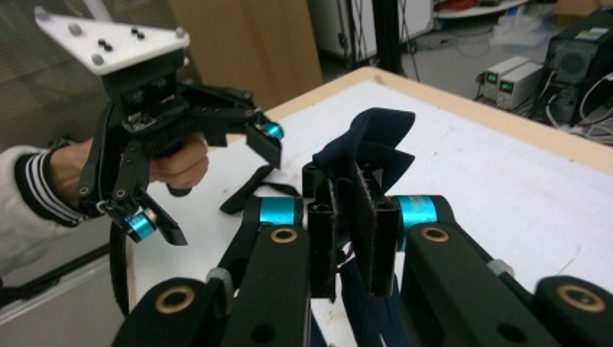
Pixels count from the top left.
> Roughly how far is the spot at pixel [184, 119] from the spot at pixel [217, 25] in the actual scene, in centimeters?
Close to 167.4 cm.
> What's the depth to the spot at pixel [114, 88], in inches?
Estimated at 8.0 in.
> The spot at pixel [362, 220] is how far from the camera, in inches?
Maybe 3.6 in.
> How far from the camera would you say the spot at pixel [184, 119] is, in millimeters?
Looks like 240 mm.
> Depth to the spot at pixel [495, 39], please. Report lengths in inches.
Around 86.6 in.
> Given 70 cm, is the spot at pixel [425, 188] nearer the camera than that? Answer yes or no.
yes
